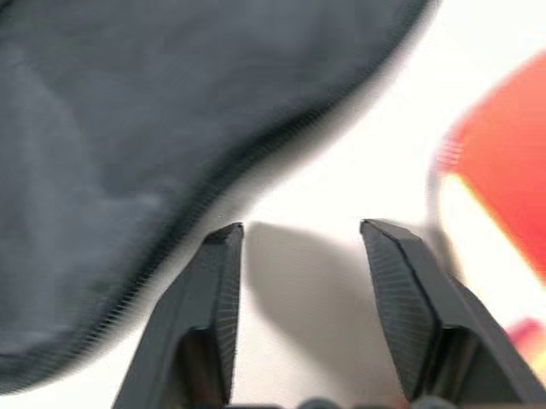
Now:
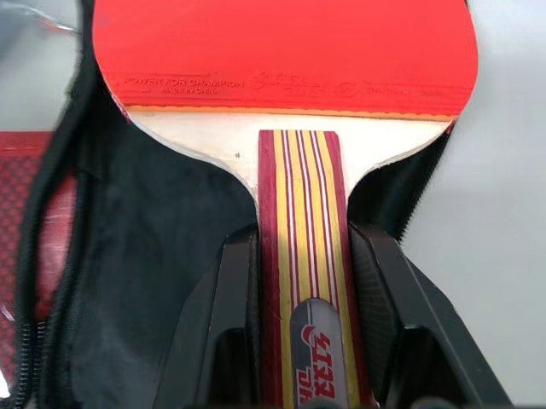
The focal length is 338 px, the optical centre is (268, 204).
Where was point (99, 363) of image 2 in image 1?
out of view
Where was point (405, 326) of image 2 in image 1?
on the gripper
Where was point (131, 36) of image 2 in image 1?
out of view
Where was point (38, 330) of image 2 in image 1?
out of view
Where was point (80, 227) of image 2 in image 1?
out of view
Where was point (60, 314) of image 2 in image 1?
out of view
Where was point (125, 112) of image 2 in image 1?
out of view
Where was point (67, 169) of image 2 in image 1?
out of view
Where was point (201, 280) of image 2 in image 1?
on the gripper
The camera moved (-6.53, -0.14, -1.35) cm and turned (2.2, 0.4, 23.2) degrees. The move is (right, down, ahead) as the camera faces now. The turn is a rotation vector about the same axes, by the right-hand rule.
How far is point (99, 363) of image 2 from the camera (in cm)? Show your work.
In image 1: out of view, so can't triangulate
Depth ≈ 13.1 cm
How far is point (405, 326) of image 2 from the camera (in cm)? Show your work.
In image 1: it moves with the camera, so can't triangulate
Depth ≈ 5.9 cm
